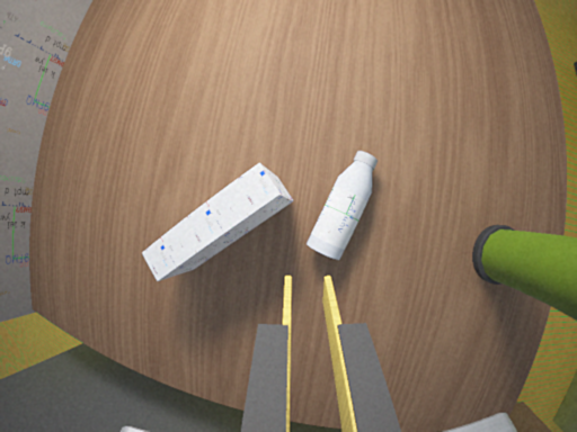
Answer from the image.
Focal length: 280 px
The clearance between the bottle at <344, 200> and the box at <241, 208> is 4.4 cm.
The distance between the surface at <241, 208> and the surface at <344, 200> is 12.5 cm.
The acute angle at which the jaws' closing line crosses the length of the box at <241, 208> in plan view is 34°.
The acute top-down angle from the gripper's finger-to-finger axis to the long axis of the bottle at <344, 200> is 65°.
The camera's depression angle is 81°.
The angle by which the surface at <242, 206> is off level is 0°.
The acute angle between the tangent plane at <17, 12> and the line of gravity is 0°.
